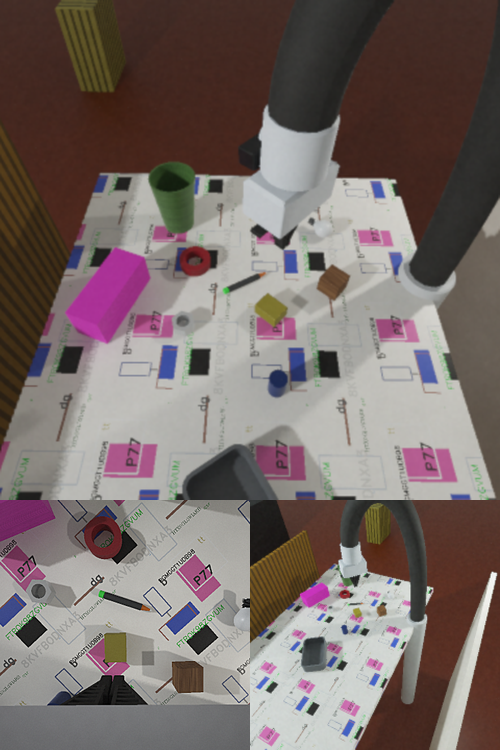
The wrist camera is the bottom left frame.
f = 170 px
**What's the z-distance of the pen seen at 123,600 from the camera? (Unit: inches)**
10.3 inches.

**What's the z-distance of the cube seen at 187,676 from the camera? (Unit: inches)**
9.4 inches.

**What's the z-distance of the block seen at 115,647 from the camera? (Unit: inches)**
10.0 inches.

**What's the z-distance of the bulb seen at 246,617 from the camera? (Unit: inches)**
9.4 inches.

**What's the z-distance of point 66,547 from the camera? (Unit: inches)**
10.6 inches.

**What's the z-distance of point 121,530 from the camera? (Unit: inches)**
10.5 inches.

